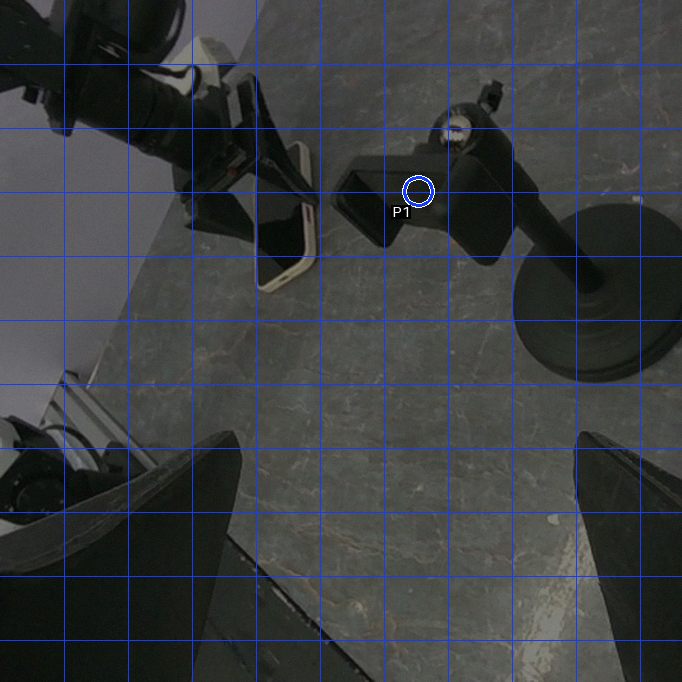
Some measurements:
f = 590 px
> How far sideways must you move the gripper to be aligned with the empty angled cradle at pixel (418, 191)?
0.2 in right
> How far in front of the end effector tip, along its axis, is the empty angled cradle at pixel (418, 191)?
Approx. 4.4 in
